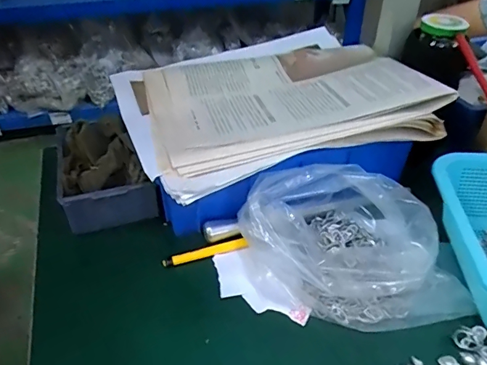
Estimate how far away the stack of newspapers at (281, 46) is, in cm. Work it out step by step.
Opposite edges: (167, 190), (442, 120)
Actual size: about 30.1 cm
Apparent size = sqrt((442 - 167)^2 + (190 - 120)^2) = 284 px
Focal length: about 420 px
Depth = focal length * actual size / apparent size = 420 * 30.1 / 284 = 44.5 cm
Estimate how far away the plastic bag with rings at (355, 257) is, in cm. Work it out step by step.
Opposite edges: (239, 210), (474, 312)
Actual size: about 22.6 cm
Apparent size = sqrt((474 - 239)^2 + (312 - 210)^2) = 256 px
Depth = focal length * actual size / apparent size = 420 * 22.6 / 256 = 37.1 cm
